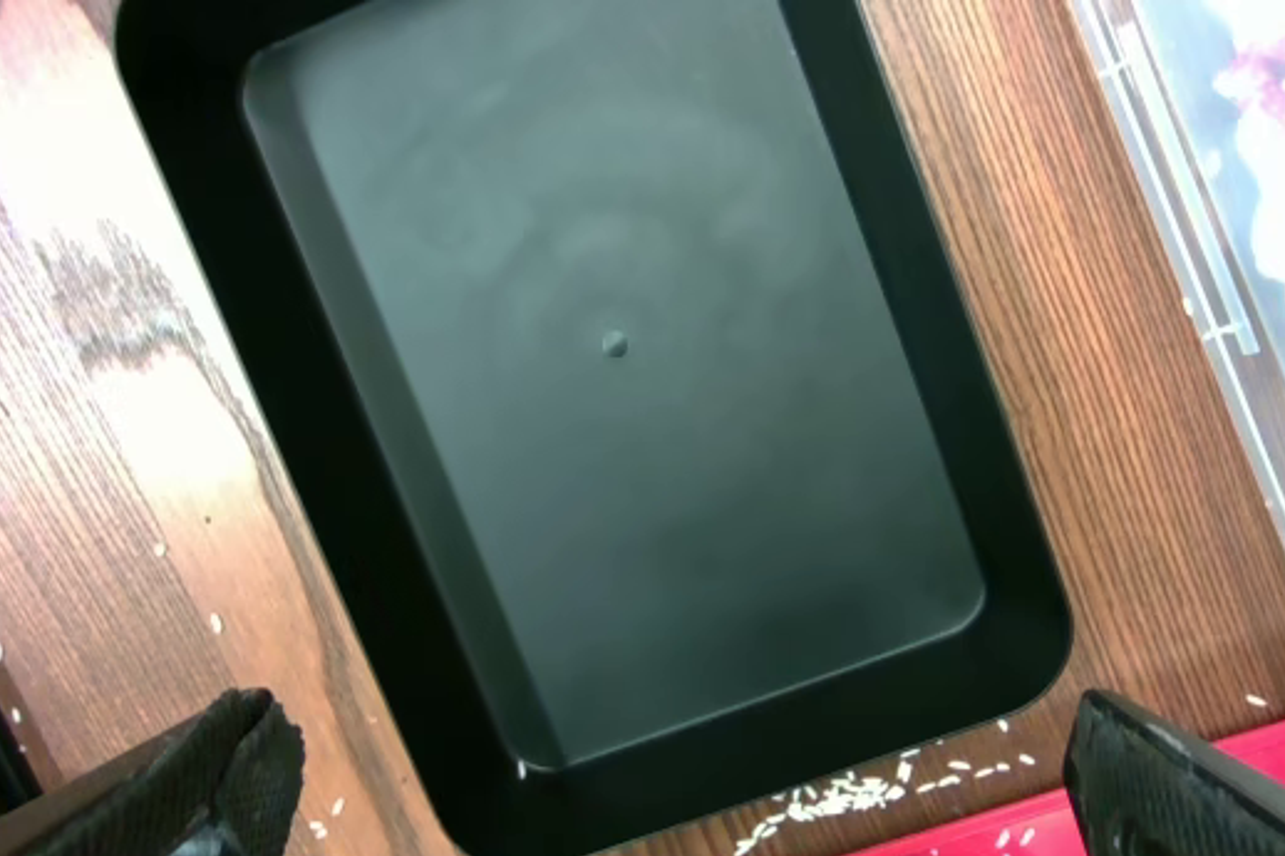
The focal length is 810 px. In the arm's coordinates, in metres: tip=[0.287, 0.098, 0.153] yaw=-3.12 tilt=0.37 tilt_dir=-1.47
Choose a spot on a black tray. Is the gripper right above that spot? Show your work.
Black tray: pixel (559, 214)
Where the gripper would land: (698, 509)
Offset right in the picture ≈ -0.044 m
Offset up in the picture ≈ 0.093 m
Picture right, in the arm's axes = (cos(yaw), sin(yaw)) = (cos(-3.12), sin(-3.12)) = (-1.000, -0.022)
Picture up, in the arm's axes = (-sin(yaw), cos(yaw)) = (0.022, -1.000)
Move = offset right * picture right + offset up * picture up = -0.044 * (-1.000, -0.022) + 0.093 * (0.022, -1.000) = (0.046, -0.092) m
New position = tip + move = (0.287, 0.098) + (0.046, -0.092) = (0.333, 0.006) m
Length of the move = sqrt(0.046^2 + (-0.092)^2) = 0.103 m
Lined up (within 0.02 m)? 0.103 >= 0.02, so no
